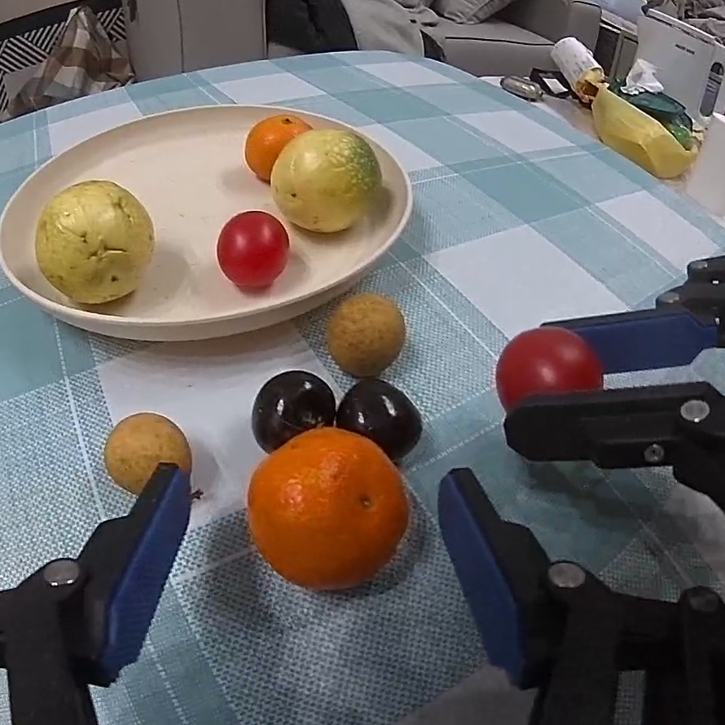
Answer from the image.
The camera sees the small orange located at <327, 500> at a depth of 108 mm.
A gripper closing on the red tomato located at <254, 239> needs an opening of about 29 mm.
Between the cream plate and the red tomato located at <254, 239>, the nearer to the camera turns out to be the red tomato.
